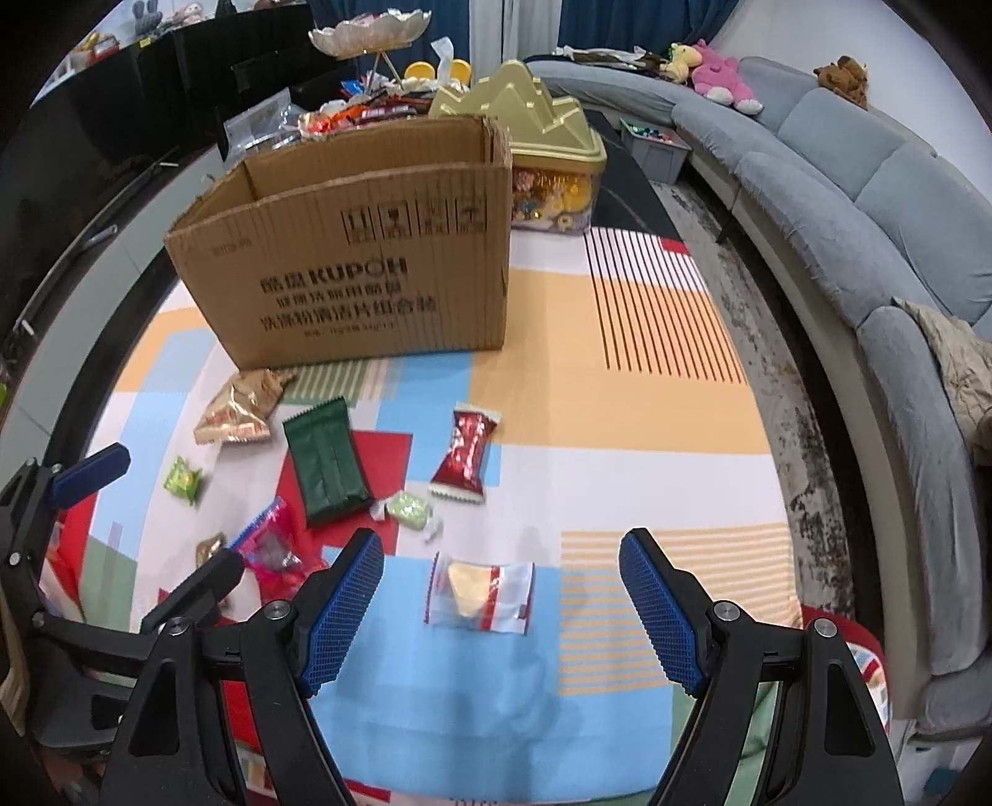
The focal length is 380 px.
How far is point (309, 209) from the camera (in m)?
0.168
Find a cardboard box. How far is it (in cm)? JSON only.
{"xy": [363, 242], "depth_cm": 19.3}
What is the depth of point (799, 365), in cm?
83.3
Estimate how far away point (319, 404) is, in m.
0.259
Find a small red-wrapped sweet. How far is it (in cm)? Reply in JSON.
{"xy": [459, 474], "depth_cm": 23.1}
